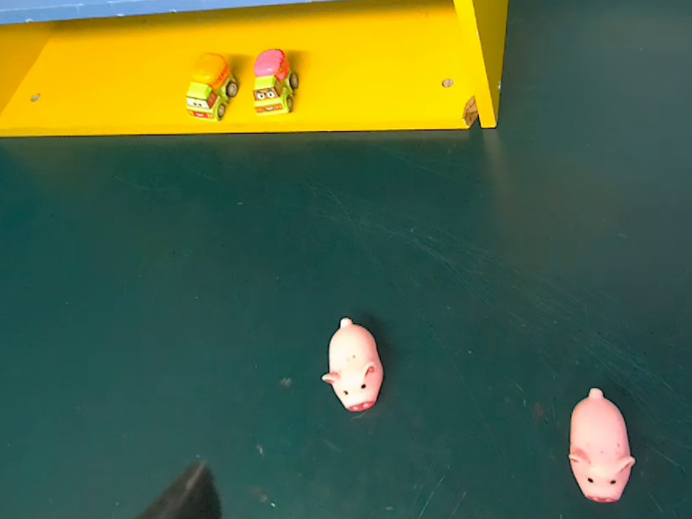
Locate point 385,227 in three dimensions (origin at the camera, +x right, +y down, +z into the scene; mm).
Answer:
(33, -25, 435)

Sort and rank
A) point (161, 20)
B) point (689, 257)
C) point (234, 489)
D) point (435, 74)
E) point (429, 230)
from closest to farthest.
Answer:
point (689, 257) → point (234, 489) → point (429, 230) → point (435, 74) → point (161, 20)

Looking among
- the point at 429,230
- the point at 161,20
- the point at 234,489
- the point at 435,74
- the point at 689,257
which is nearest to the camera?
the point at 689,257

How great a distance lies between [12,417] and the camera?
1.559 feet

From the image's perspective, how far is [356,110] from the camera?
0.484m

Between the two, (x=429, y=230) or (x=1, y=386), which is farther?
(x=1, y=386)

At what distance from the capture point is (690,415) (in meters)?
0.314

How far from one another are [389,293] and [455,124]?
14.0 cm

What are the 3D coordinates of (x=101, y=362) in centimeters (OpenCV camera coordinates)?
(-17.2, 6.5, 47.0)

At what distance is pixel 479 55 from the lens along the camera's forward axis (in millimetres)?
374

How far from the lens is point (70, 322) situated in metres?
0.497

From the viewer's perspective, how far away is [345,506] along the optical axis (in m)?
0.365

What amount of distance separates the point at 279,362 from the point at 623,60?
34.5 cm

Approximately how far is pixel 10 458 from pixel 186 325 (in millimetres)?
137

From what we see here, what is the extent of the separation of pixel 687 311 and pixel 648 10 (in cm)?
25.6

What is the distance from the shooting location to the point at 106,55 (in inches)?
24.56

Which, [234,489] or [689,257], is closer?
[689,257]

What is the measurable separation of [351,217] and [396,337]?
0.100 m

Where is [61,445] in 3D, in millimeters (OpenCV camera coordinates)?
(-187, 113, 452)

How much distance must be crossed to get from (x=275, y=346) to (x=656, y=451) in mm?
252

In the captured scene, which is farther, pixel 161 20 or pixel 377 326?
pixel 161 20

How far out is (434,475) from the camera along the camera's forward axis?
35.3cm

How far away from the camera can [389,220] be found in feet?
1.433
